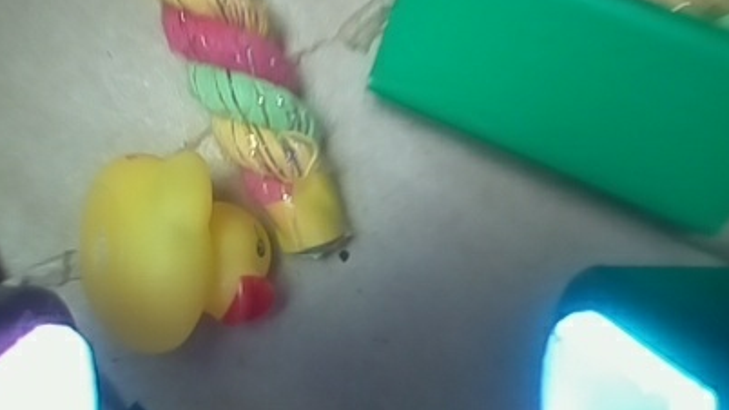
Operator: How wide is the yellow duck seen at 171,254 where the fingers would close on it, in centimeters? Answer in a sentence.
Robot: The true width of the yellow duck seen at 171,254 is 2.9 centimeters.
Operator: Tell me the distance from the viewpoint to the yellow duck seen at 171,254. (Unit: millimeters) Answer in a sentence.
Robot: In camera coordinates, the yellow duck seen at 171,254 has a depth of 92 millimeters.
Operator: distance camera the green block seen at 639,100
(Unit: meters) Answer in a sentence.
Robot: From where the picture was taken, the green block seen at 639,100 is about 0.087 meters away.
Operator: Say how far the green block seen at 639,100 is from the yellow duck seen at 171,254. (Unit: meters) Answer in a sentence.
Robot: In the real scene, the green block seen at 639,100 and the yellow duck seen at 171,254 are separated by 0.074 meters, point to point.
